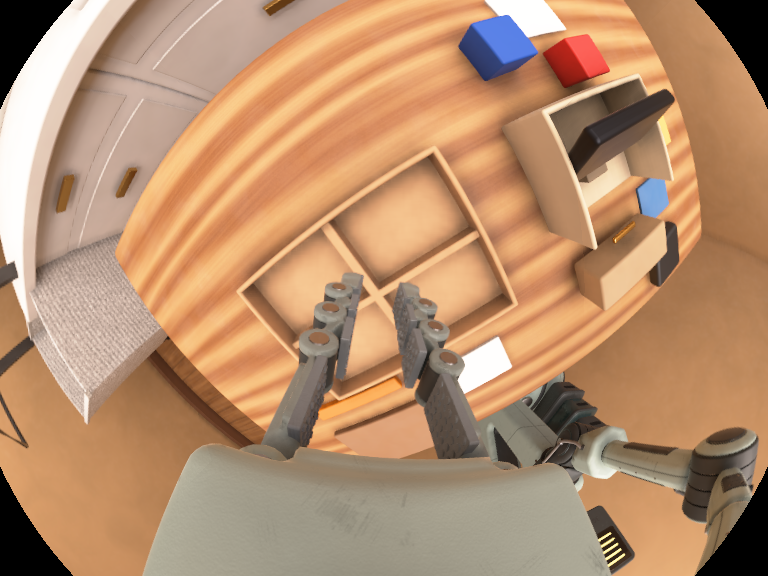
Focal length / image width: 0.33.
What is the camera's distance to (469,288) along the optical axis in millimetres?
266

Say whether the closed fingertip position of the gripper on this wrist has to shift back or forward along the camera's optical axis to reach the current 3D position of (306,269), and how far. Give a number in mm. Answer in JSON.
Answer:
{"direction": "forward", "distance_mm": 109}

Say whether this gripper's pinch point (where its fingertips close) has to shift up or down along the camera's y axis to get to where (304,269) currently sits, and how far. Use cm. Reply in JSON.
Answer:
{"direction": "up", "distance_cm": 3.1}

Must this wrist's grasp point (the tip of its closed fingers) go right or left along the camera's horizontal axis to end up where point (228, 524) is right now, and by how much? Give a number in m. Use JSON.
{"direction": "left", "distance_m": 0.019}

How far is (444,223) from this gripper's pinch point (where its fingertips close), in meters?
0.133

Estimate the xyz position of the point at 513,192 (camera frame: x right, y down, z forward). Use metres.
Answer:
(0.136, -0.100, 0.232)

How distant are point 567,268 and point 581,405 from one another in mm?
652

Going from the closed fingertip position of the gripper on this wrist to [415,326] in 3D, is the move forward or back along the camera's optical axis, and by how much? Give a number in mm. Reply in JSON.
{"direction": "back", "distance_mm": 27}

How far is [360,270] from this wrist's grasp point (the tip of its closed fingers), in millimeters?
94

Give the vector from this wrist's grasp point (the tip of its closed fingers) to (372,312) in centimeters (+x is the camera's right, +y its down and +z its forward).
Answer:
(-0.9, 1.5, 12.8)

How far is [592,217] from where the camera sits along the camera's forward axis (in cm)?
23.7

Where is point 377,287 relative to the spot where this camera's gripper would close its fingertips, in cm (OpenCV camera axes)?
(-0.3, -1.2, 9.7)

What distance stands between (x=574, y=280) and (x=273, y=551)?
36.6 centimetres

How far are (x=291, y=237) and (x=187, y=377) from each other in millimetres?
2014

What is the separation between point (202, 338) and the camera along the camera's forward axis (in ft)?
0.993

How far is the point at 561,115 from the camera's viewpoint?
18.8cm

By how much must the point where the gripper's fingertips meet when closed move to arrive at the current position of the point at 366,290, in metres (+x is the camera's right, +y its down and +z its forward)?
(-0.015, -0.009, 0.118)

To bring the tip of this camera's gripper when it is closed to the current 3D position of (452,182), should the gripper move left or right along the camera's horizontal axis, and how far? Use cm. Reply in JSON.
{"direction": "right", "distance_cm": 6.1}

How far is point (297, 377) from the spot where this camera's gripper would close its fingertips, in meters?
0.077

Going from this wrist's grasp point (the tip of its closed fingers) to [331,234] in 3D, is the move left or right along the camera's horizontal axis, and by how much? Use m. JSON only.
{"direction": "left", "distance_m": 0.044}
